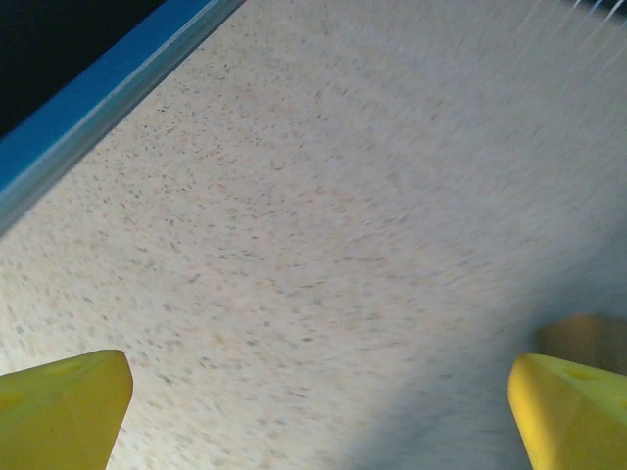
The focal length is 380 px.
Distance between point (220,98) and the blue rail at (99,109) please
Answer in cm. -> about 10.3 centimeters
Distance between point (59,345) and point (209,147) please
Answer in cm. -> about 17.3 centimeters
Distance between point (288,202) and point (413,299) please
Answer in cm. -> about 11.5 centimeters
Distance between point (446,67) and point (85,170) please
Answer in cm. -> about 33.0 centimeters
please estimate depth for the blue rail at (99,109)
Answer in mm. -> about 322 millimeters
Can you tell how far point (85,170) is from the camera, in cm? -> about 28.8 centimeters
